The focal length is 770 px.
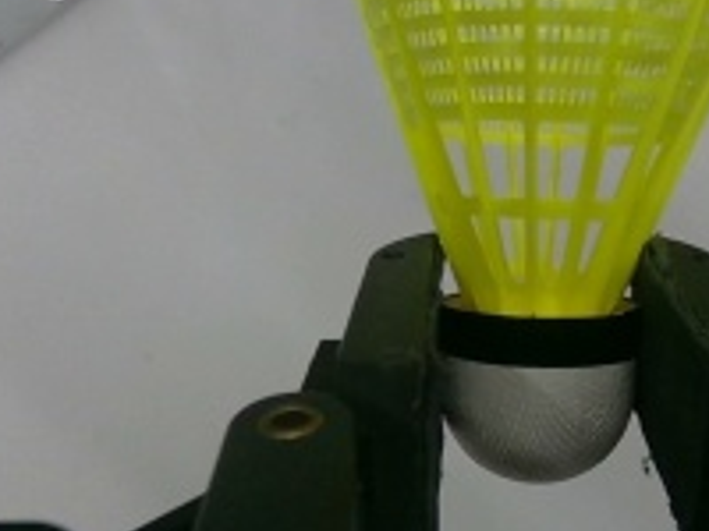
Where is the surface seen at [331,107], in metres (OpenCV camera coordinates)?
(-0.007, -0.059, 0.291)

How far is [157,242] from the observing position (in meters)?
0.276

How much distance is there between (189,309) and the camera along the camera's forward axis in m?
0.269

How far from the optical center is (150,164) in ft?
0.933

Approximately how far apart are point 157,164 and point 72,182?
0.093 ft

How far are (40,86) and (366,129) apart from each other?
116mm

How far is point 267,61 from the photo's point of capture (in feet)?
0.973

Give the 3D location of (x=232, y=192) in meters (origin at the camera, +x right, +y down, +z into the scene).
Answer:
(-0.042, -0.026, 0.281)

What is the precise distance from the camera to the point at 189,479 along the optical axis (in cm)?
25.3

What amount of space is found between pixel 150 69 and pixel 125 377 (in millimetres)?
113

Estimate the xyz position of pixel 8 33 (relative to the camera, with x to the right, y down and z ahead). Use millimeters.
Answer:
(-122, -84, 298)

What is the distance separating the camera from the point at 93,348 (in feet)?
0.871

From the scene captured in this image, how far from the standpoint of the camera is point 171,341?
0.266m

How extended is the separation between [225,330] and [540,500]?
11.9 centimetres

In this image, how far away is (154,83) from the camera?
0.294m

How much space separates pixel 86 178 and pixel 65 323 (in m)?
0.051

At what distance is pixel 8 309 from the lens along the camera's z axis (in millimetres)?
269

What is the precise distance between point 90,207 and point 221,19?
86mm
